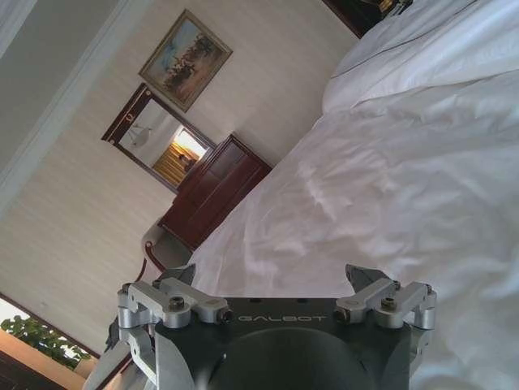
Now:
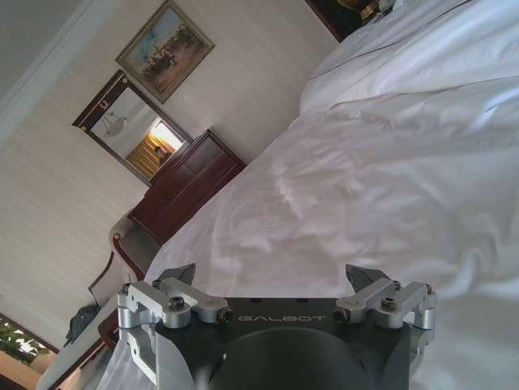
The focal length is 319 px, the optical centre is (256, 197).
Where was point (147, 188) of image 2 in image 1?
[174, 195]
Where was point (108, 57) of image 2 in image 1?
[131, 71]
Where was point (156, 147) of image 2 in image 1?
[181, 155]
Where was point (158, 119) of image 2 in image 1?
[181, 127]
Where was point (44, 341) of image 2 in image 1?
[86, 347]
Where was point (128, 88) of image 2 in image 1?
[152, 100]
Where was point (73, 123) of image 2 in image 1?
[102, 138]
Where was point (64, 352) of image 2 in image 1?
[105, 357]
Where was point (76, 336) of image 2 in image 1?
[115, 342]
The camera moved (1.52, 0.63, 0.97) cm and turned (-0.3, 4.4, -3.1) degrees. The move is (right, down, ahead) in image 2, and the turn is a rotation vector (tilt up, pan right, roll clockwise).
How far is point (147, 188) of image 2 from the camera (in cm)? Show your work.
Same point in image 1: (174, 195)
Lens distortion: small
With the camera's turn undone = (174, 195) rotated by (0.3, -4.4, 3.1) degrees = (148, 188)
Parallax in x = 148 − 147 = 1 px, too small to triangulate
Depth by eye ≈ 344.9 cm
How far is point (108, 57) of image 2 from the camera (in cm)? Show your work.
Same point in image 1: (131, 71)
Lens distortion: small
With the camera's turn undone = (131, 71) rotated by (0.3, -4.4, 3.1) degrees = (109, 57)
Parallax in x = 109 − 108 = 1 px, too small to triangulate
Depth by eye ≈ 311.0 cm
